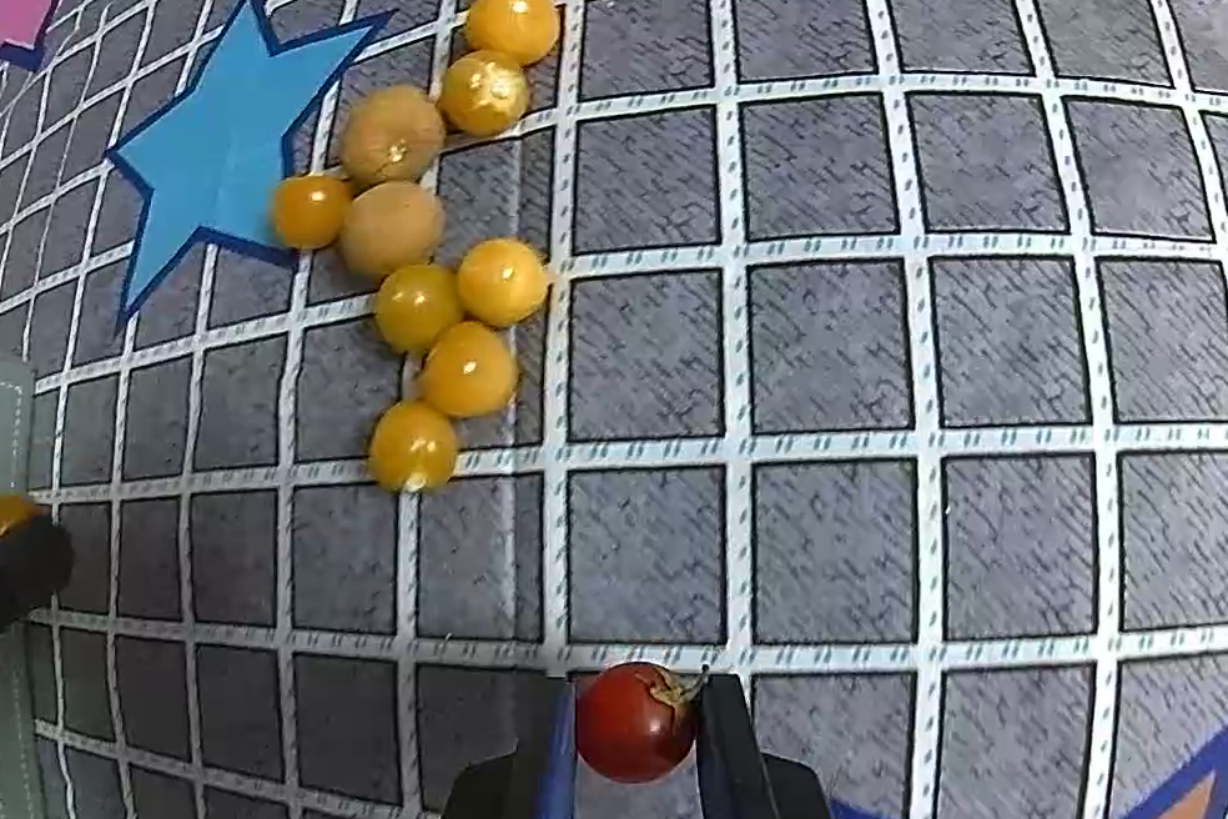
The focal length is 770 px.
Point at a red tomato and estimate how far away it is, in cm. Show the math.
Pixel: (637, 724)
Endpoints: (636, 662), (636, 782)
Size in pixels = 782 − 662 = 120 px
Actual size ≈ 1.9 cm
Depth = focal length × actual size / size in pixels = 770 × 1.9 / 120 = 12.2 cm
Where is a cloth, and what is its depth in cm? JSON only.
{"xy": [501, 187], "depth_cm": 16.7}
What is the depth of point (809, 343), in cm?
14.7
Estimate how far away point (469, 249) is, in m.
0.168
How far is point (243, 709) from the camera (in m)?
0.180
